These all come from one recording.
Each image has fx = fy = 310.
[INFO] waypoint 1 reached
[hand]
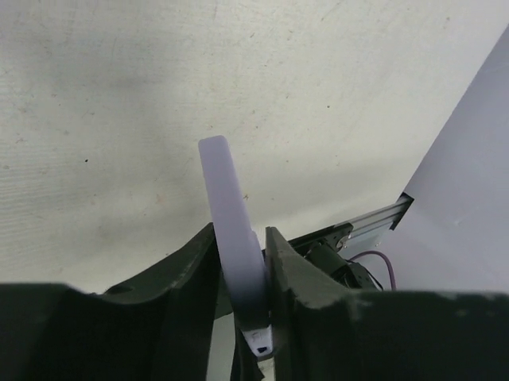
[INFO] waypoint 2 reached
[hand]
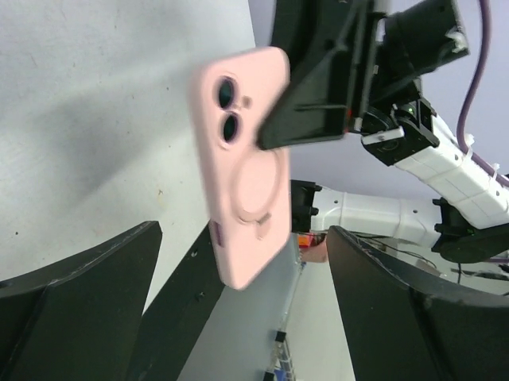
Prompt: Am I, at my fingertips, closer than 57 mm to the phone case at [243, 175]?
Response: Yes

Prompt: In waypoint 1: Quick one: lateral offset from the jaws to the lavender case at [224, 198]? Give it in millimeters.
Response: Left by 5 mm

